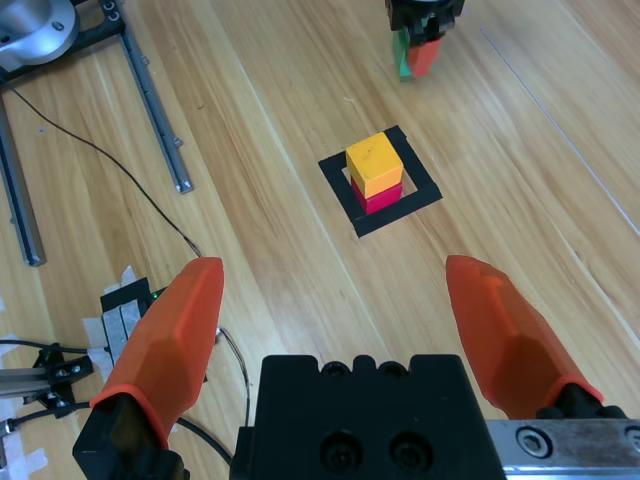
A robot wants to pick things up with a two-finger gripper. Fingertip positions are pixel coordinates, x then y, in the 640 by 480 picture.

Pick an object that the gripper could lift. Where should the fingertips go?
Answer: [[338, 201], [410, 150]]

